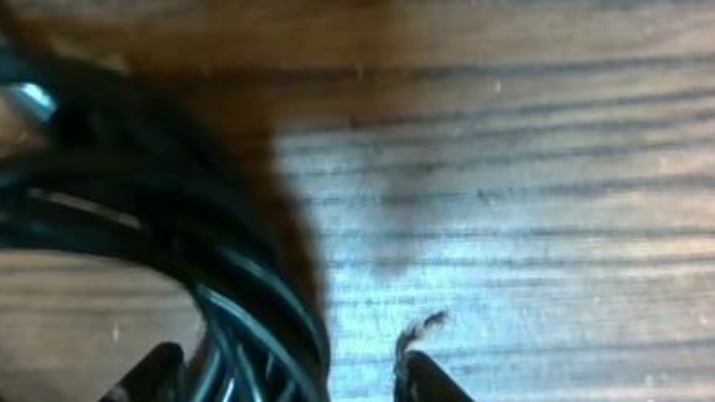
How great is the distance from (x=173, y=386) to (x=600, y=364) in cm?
8.2

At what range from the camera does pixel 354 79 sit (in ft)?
0.31

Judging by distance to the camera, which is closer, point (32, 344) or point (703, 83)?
point (703, 83)

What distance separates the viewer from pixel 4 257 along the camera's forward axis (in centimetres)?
10.7

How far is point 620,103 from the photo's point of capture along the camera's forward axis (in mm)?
97

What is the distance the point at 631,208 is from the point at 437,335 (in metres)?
0.04

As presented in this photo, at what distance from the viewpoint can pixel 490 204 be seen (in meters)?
0.10

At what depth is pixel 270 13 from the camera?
0.09 meters

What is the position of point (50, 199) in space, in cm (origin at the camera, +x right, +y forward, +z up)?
(-4.9, 9.1, 0.0)

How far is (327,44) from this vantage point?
0.09 metres

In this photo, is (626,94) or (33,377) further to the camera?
(33,377)

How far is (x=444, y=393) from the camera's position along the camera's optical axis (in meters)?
0.08

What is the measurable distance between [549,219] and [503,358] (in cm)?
3.2

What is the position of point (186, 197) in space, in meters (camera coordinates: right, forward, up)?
(-0.027, 0.091, 0.001)

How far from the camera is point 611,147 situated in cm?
10.0

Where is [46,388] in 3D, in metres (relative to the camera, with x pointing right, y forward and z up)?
(-0.066, 0.123, -0.040)

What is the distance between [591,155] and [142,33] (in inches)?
2.94

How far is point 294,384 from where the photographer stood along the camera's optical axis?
0.11m

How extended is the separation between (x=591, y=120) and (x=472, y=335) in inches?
1.81

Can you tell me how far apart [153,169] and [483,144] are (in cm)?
5.3

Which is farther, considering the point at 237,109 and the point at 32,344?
the point at 32,344
